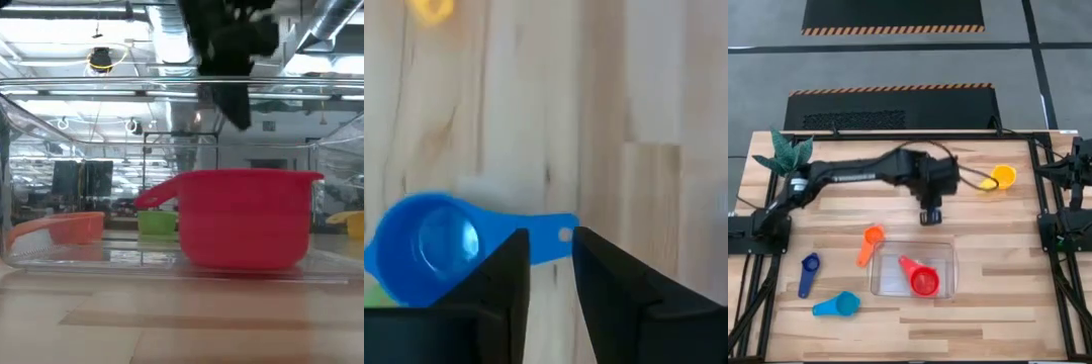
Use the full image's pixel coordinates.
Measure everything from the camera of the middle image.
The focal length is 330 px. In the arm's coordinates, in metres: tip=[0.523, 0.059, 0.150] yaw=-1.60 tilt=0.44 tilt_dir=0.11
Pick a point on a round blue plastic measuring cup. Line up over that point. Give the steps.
Round blue plastic measuring cup: pixel (434, 246)
Where the gripper would land: (547, 227)
Gap right in the image ≈ -0.087 m
Gap up in the image ≈ -0.016 m
Image right, in the arm's axes = (cos(yaw), sin(yaw)) = (cos(-1.60), sin(-1.60)) = (-0.029, -1.000)
Image up, in the arm's axes = (-sin(yaw), cos(yaw)) = (1.000, -0.029)
Move = gap right · image right + gap up · image up = -0.087 · (-0.029, -1.000) + (-0.016) · (1.000, -0.029) = (-0.013, 0.087) m
New position = tip + move = (0.523, 0.059) + (-0.013, 0.087) = (0.510, 0.146) m
Distance to move = √((-0.013)² + 0.087²) = 0.088 m
Lined up before moving (within 0.02 m)? 0.088 ≥ 0.02, so no
